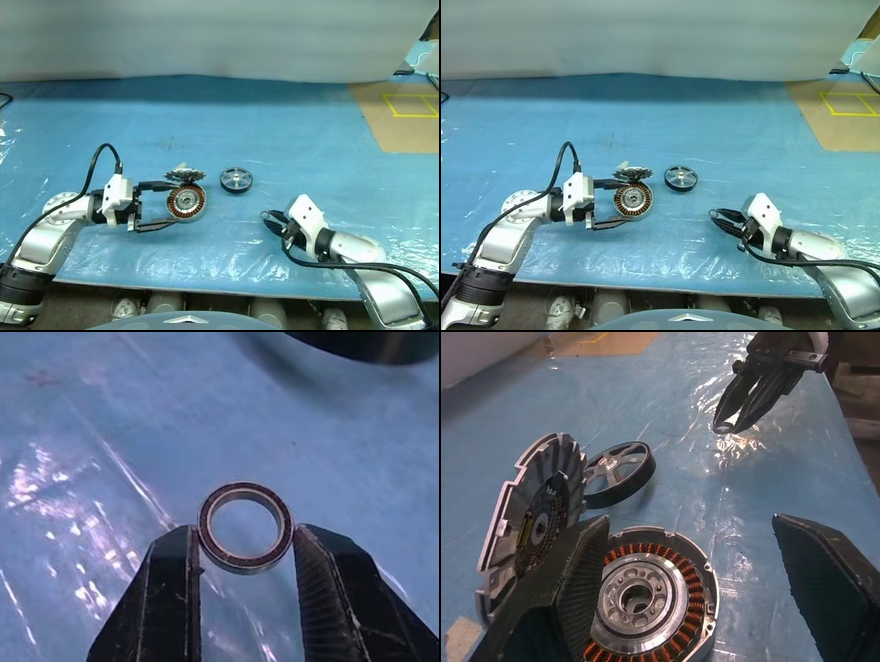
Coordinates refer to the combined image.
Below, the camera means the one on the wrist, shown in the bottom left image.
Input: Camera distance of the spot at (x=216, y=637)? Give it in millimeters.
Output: approximately 132mm
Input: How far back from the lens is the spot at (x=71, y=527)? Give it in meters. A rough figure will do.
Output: approximately 0.15m
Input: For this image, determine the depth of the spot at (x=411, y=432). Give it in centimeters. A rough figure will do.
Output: approximately 17cm
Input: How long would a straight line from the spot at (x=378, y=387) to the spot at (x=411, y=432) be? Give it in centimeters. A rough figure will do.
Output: approximately 2cm
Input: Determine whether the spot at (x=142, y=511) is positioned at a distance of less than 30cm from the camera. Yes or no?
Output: yes
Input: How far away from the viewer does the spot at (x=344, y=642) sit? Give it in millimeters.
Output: approximately 71mm
